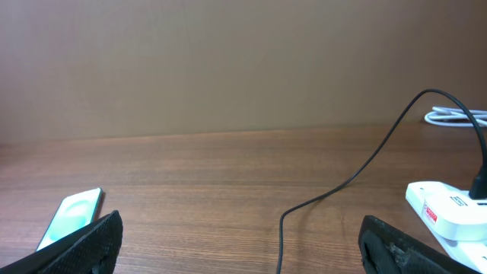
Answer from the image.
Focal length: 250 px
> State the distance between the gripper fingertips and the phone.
approximately 420 millimeters
